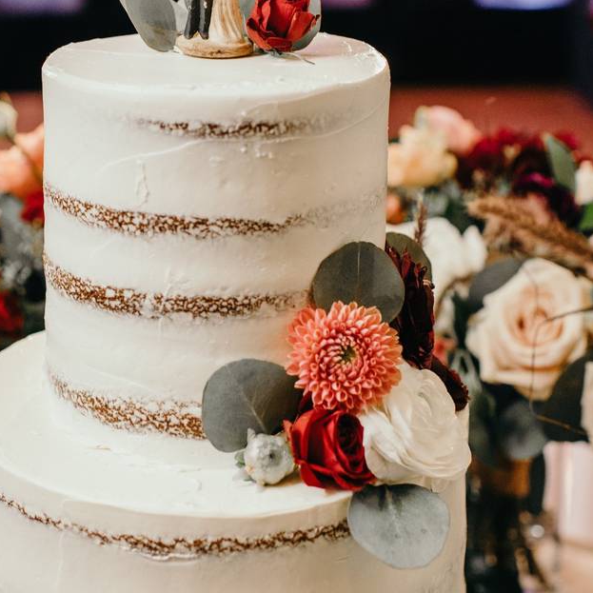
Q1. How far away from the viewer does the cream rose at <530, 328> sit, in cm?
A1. 93.0

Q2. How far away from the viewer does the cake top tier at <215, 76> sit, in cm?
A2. 72.7

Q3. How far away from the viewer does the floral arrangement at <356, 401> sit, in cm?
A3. 72.1

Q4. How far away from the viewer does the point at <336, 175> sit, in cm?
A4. 73.0

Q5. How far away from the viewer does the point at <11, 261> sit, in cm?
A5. 101.1

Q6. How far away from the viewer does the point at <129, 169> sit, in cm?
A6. 71.7

